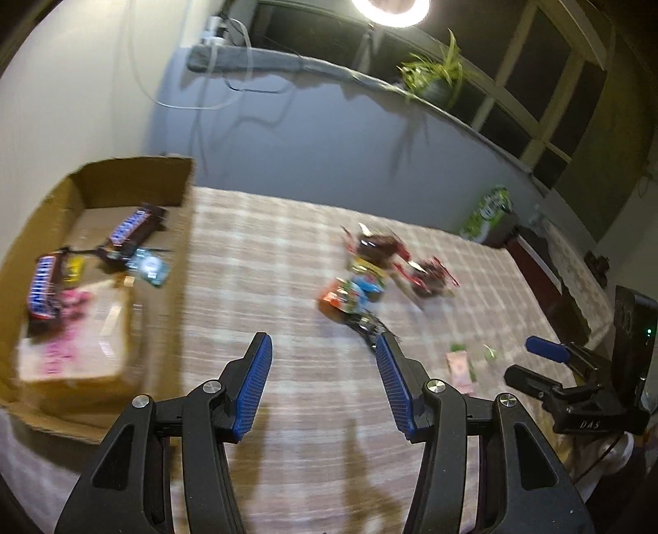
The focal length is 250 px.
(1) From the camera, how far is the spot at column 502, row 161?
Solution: 729 mm
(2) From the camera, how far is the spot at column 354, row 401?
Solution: 174 mm
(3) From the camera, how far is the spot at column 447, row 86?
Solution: 531 mm
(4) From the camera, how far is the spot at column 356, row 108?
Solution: 585 mm
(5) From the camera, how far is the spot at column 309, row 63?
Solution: 469 mm
